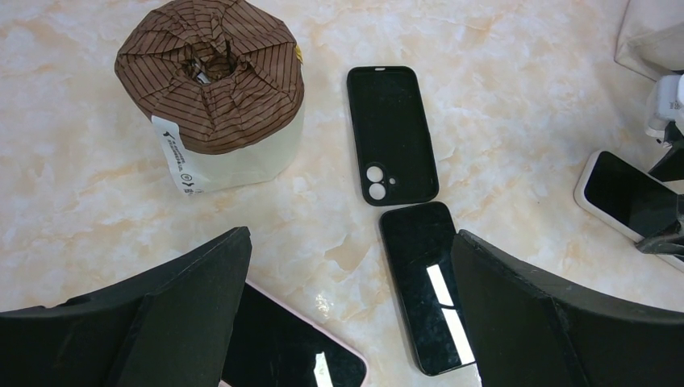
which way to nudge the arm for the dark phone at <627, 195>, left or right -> right
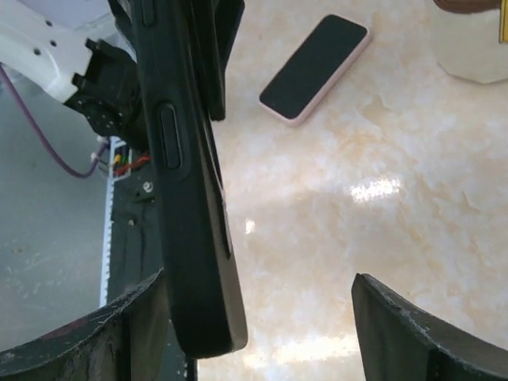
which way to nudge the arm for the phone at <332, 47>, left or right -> right
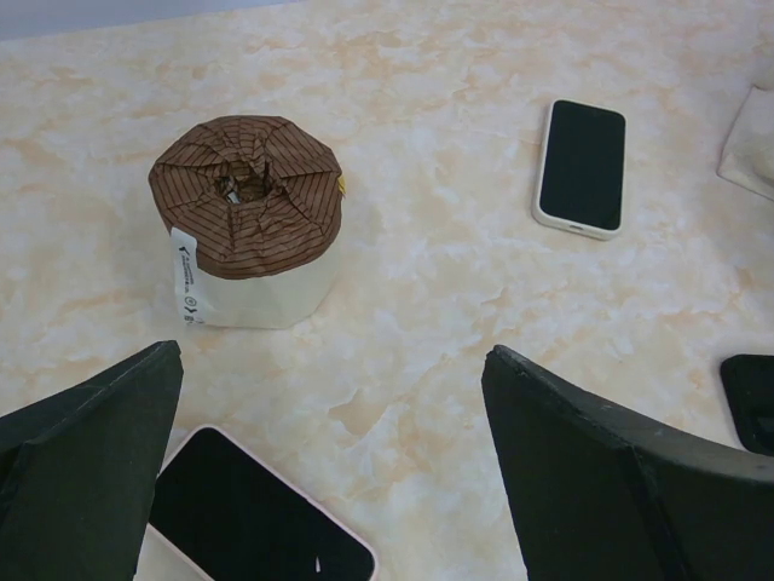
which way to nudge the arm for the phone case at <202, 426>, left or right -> left
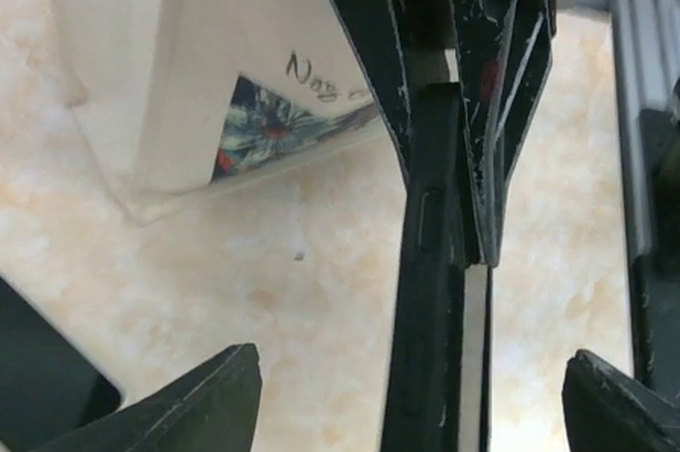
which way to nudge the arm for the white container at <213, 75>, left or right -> left
